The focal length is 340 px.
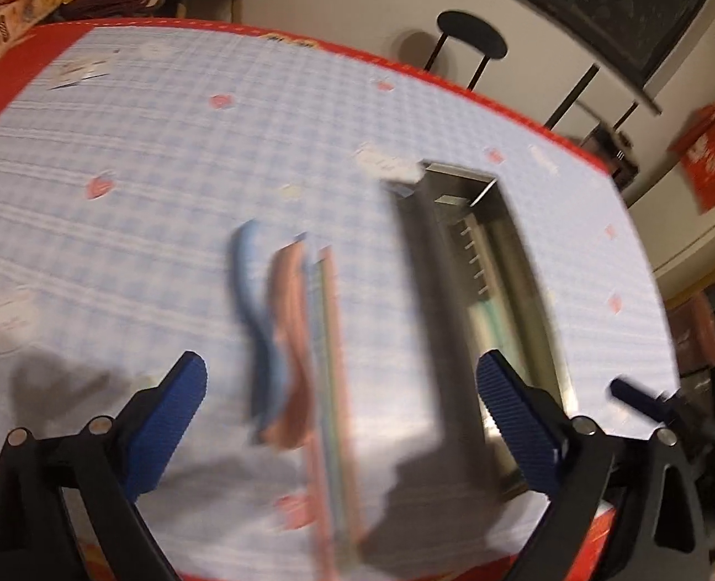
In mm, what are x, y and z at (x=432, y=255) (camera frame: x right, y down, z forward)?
(66, -29, 291)

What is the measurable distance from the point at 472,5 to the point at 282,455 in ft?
4.429

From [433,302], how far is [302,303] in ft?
0.357

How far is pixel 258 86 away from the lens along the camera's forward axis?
332 mm

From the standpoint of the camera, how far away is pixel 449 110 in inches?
17.22

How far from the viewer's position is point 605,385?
31.0 centimetres

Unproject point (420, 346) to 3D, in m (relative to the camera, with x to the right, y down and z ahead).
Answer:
(0.049, 0.043, 0.259)

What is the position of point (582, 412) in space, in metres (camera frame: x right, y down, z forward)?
(0.235, 0.132, 0.284)

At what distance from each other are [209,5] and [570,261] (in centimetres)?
127.6

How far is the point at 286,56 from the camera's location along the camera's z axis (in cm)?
37.9

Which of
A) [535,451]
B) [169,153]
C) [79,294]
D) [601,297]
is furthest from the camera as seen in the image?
[601,297]

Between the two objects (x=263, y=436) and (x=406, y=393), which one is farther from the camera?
(x=406, y=393)

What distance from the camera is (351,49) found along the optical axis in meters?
0.441

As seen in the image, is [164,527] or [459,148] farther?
[459,148]

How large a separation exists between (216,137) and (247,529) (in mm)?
324

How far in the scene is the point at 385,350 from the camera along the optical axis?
0.815 feet

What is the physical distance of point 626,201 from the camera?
1.601 m

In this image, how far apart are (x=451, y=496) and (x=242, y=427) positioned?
15.8 centimetres

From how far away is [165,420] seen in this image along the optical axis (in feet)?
0.256

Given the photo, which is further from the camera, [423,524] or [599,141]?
[599,141]

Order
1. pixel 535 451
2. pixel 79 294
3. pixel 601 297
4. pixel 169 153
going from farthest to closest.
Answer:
1. pixel 601 297
2. pixel 169 153
3. pixel 79 294
4. pixel 535 451

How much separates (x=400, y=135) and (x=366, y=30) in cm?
95.0

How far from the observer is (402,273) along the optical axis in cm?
28.3
